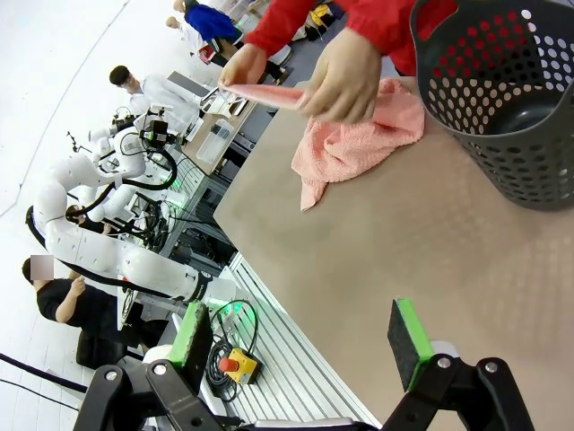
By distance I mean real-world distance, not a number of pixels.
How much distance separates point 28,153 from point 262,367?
4.05 meters

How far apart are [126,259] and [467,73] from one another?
92.0cm

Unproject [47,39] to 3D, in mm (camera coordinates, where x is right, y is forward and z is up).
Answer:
(-2897, 2662, 2186)

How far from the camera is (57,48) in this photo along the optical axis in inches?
108.91

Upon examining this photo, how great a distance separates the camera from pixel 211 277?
3.481 ft

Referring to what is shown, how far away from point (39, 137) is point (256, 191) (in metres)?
3.73

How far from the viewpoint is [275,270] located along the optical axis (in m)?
0.74

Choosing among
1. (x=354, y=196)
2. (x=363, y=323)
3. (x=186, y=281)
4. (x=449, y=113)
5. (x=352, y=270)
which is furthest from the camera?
(x=186, y=281)

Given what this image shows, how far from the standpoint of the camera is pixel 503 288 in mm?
355

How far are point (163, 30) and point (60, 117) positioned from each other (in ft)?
5.39

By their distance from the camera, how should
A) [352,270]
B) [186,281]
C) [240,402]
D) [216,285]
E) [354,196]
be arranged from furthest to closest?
[216,285] > [186,281] > [240,402] > [354,196] > [352,270]

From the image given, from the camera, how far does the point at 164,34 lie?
3302 mm

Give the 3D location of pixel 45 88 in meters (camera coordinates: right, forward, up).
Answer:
(-2.937, 2.881, 1.606)

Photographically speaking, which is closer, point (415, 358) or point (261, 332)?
point (415, 358)

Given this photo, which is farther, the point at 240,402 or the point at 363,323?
the point at 240,402

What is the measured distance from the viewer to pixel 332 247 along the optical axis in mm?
638

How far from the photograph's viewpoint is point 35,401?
6.806 ft

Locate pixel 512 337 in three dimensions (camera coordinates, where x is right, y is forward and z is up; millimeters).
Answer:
(279, 317, -144)

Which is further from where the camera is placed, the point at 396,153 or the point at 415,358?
the point at 396,153

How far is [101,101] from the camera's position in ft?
10.77

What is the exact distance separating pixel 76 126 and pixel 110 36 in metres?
1.17

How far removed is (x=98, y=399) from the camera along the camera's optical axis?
0.07 metres

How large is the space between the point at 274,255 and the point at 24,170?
4079 mm
